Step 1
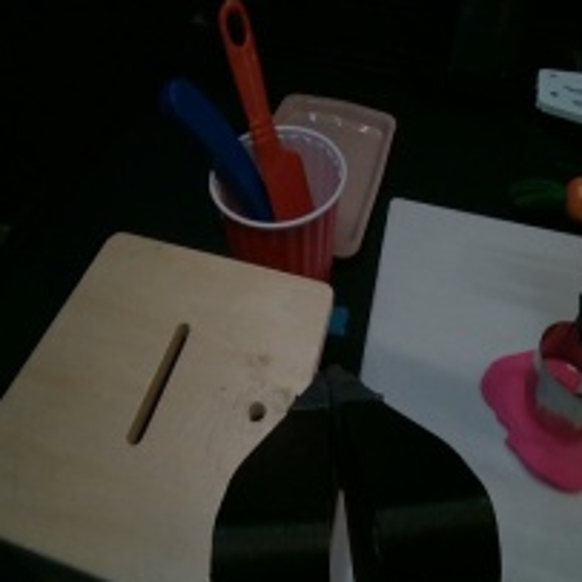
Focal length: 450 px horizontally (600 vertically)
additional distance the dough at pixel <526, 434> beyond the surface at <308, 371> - 76 mm
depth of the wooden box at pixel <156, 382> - 216 mm
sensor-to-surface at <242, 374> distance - 216 mm
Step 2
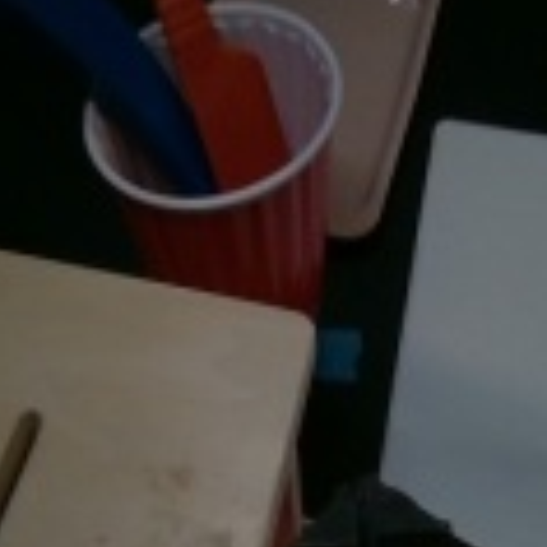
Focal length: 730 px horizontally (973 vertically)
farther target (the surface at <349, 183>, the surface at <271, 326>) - The surface at <349, 183>
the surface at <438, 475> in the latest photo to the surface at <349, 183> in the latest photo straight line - 141 mm
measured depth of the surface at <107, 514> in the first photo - 182 mm
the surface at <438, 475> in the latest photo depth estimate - 286 mm
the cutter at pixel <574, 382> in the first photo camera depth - 270 mm
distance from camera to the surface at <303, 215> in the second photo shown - 261 mm
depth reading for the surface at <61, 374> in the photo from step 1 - 221 mm
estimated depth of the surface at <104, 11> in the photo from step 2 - 270 mm
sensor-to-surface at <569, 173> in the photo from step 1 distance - 454 mm
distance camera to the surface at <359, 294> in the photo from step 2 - 345 mm
